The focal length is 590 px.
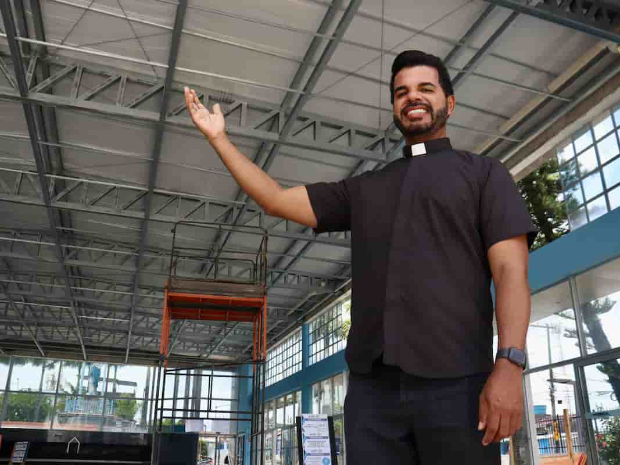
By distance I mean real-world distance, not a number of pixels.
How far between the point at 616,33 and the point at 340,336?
12528 mm

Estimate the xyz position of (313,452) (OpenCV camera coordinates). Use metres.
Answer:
(0.06, 3.67, 9.81)

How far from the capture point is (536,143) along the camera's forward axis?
10.5 meters

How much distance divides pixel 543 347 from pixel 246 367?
70.3 feet

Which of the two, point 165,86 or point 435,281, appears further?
point 165,86

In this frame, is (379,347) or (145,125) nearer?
(379,347)

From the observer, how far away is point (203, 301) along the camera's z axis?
8452mm

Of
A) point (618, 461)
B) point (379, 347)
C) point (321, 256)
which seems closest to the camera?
point (379, 347)

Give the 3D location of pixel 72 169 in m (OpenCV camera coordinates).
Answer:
(-5.08, -1.35, 12.66)

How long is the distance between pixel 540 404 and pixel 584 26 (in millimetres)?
6109

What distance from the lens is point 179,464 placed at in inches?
463

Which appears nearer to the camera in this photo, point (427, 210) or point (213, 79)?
point (427, 210)

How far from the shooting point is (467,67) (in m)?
8.72

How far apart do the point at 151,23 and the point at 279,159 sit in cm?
424

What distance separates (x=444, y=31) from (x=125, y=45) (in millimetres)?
4678

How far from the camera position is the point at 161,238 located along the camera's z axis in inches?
626

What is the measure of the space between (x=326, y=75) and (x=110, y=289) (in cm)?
1381

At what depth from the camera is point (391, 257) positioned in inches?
49.7

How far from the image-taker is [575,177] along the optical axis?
980cm

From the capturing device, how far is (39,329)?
25422 millimetres

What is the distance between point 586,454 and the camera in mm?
8613

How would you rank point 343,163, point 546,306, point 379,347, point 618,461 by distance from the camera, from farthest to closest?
1. point 343,163
2. point 546,306
3. point 618,461
4. point 379,347

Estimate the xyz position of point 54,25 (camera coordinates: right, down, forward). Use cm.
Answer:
(-367, -298, 851)
